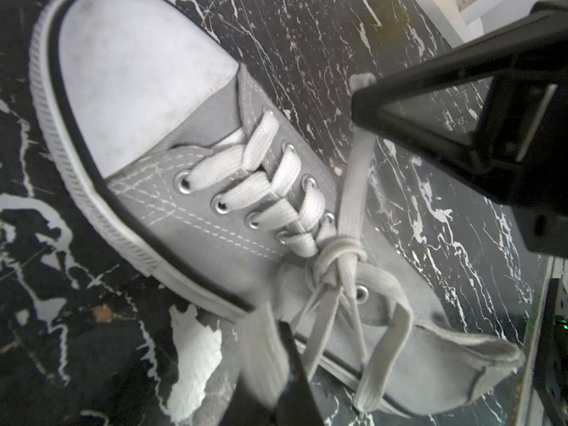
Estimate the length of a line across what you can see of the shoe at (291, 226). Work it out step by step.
True size ~ 24.0 cm
Edge pixels: (30, 54), (511, 371)
Apparent size = sqrt((511 - 30)**2 + (371 - 54)**2) = 576 px
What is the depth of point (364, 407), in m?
0.116
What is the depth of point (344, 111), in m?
0.209
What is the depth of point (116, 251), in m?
0.104
